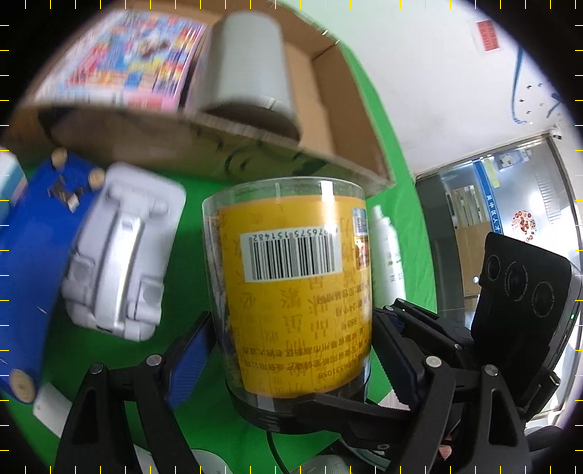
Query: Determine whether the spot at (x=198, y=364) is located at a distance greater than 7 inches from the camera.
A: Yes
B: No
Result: B: No
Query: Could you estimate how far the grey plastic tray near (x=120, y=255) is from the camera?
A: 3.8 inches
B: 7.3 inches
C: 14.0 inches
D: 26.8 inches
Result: A: 3.8 inches
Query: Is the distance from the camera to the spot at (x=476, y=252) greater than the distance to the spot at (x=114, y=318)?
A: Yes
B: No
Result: A: Yes
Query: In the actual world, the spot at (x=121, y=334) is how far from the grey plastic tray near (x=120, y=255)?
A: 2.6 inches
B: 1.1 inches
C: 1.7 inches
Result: C: 1.7 inches
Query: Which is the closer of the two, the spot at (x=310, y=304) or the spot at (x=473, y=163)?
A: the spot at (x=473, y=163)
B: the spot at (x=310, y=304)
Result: B: the spot at (x=310, y=304)
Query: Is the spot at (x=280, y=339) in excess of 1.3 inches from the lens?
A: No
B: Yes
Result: B: Yes
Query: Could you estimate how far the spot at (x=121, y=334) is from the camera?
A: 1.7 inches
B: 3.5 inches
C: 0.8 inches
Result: B: 3.5 inches
